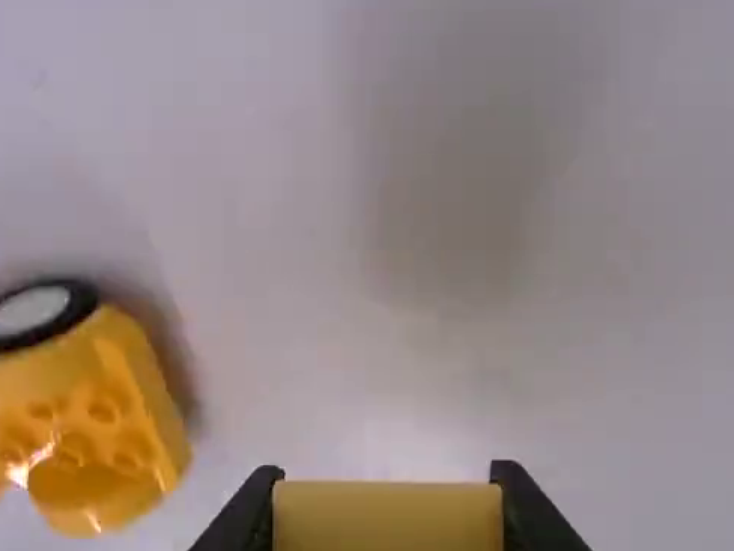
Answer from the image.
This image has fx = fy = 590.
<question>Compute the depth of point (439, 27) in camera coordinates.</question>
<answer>10.2 centimetres</answer>
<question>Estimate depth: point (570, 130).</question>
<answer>10.7 centimetres</answer>
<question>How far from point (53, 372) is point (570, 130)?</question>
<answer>11.5 centimetres</answer>
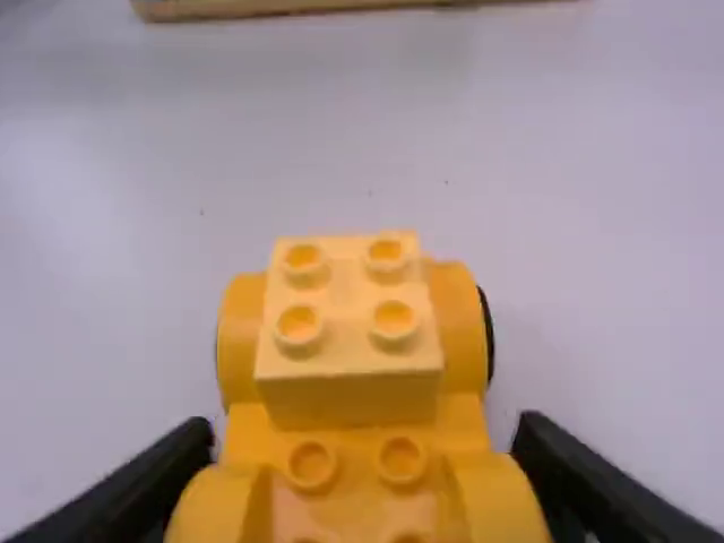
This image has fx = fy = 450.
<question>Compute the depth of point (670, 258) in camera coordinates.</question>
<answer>14.1 centimetres</answer>
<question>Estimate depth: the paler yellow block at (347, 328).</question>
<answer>7.8 centimetres</answer>
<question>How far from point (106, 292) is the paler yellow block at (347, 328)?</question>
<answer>10.2 centimetres</answer>
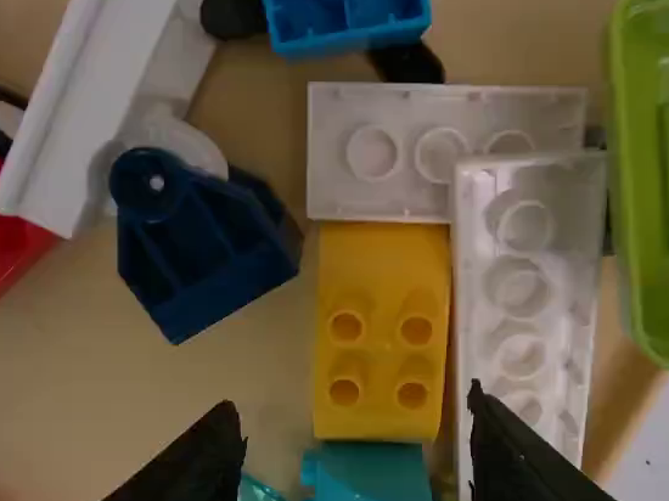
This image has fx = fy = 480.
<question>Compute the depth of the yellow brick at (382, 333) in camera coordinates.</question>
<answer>11.4 centimetres</answer>
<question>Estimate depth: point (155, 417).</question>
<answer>14.5 centimetres</answer>
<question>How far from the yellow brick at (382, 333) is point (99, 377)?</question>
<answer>8.9 centimetres</answer>
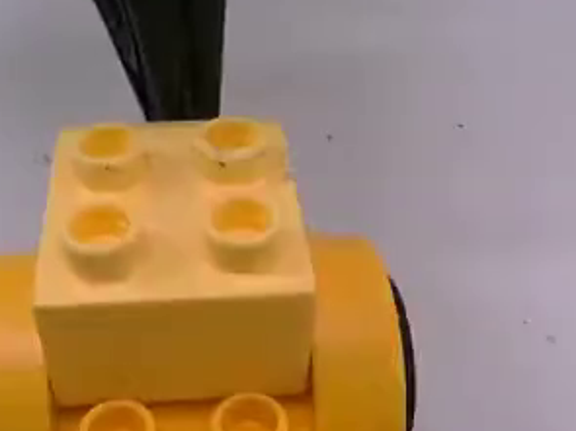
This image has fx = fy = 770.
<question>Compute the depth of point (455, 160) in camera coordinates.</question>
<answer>17.3 centimetres</answer>
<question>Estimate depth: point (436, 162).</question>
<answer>17.2 centimetres</answer>
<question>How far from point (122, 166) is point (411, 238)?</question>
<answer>7.2 centimetres</answer>
